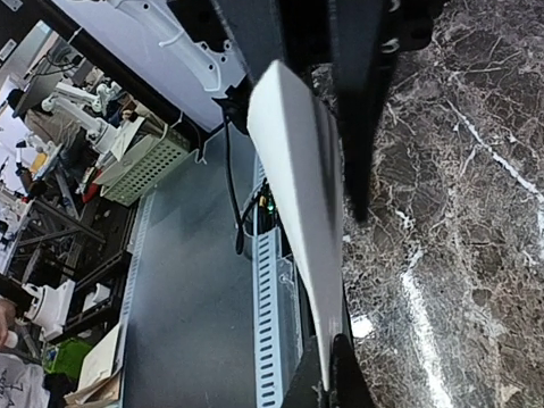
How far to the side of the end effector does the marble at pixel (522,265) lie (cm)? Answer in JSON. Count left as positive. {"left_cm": -16.0}
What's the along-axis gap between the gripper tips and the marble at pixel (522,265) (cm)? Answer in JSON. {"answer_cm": 15.4}
